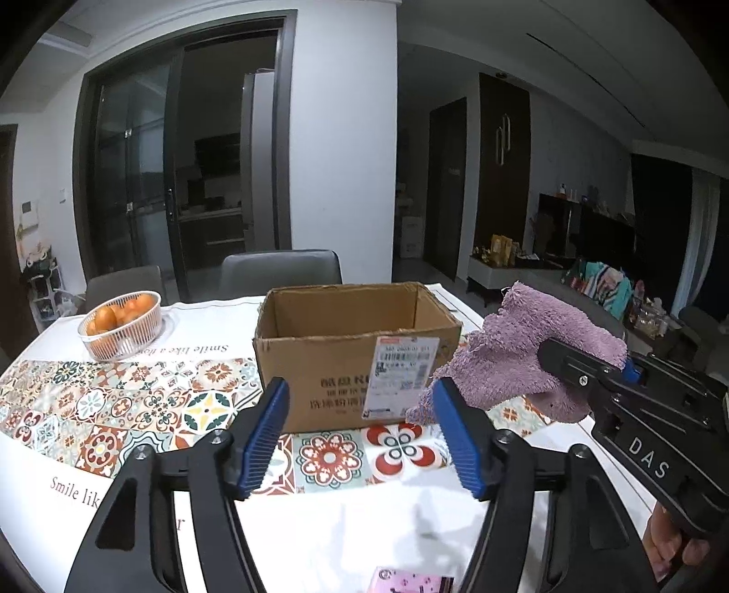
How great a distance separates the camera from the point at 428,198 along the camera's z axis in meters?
3.443

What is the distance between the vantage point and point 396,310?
44.1cm

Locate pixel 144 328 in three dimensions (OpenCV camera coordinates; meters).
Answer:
(-0.476, 0.040, 0.482)

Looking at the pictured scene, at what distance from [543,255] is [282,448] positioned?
2.932 metres

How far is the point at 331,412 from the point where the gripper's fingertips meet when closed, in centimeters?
22.0

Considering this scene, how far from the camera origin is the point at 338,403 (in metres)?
0.322

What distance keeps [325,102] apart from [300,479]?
1.585 meters

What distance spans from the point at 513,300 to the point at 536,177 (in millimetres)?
3145

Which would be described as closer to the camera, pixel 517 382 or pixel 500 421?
pixel 517 382

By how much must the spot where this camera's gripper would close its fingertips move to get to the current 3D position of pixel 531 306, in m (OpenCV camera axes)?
(0.093, -0.037, 0.002)

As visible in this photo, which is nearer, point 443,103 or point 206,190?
point 443,103

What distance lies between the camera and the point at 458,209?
2.758m

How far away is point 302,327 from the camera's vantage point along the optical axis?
16.87 inches

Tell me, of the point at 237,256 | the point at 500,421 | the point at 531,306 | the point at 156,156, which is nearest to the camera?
the point at 531,306

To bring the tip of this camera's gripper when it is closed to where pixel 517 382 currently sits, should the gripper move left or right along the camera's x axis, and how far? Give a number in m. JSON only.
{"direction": "right", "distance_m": 0.088}

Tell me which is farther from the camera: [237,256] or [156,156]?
[156,156]

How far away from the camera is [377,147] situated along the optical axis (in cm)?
134.9

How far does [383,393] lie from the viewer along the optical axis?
0.327 m

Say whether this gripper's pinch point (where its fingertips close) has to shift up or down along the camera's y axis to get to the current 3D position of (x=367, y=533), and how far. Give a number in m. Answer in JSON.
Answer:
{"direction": "down", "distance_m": 0.191}

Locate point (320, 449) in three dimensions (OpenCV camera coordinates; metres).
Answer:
(-0.051, 0.176, 0.321)

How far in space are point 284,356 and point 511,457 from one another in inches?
9.79

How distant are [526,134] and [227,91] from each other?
3461mm

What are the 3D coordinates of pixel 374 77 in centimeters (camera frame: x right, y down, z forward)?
(7.4, -128.6, 115.4)

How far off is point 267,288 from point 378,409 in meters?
0.558

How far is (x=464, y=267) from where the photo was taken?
2.780 meters

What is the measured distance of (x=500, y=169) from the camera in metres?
2.220

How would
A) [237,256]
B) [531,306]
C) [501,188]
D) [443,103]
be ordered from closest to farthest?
[531,306] → [237,256] → [501,188] → [443,103]
